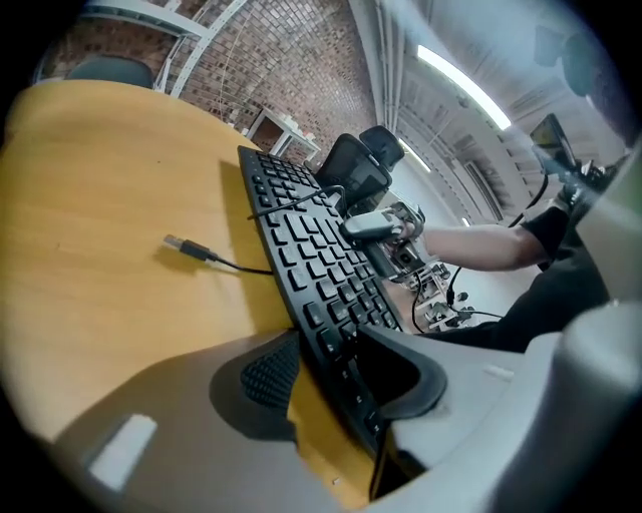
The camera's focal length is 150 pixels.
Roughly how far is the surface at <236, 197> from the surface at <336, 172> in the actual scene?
Roughly 1.036 m
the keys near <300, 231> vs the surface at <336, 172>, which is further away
The surface at <336, 172>
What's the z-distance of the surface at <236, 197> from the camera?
Roughly 0.150 m
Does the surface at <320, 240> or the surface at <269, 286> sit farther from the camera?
The surface at <320, 240>
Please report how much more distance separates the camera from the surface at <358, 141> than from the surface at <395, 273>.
Roughly 0.601 m
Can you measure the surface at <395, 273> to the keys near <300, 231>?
Roughly 0.175 m
